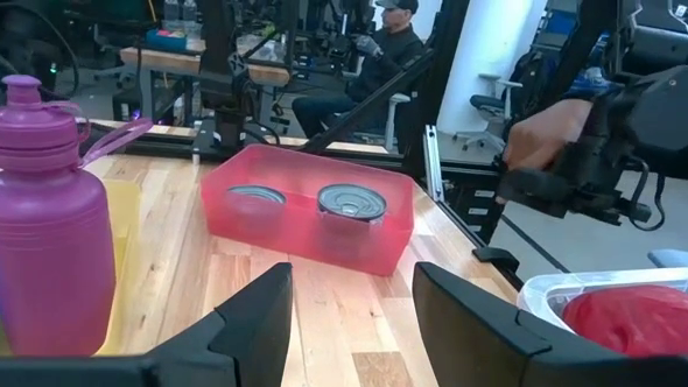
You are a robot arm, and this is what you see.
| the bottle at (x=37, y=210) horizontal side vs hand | left |
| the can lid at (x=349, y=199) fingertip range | 35 centimetres |
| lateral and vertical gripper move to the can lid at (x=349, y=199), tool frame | 2 centimetres to the right, 9 centimetres down |
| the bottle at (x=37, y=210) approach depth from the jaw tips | 10 centimetres |
